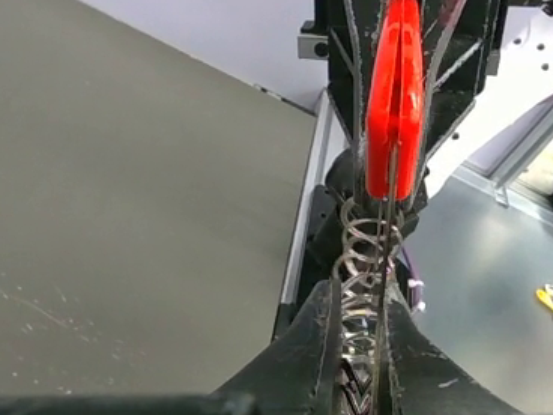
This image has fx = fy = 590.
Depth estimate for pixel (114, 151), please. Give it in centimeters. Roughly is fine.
59 centimeters
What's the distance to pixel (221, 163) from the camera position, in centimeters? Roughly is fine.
64 centimeters
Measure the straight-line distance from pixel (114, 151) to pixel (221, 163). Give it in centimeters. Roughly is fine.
11 centimeters
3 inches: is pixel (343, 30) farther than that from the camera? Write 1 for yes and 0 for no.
1
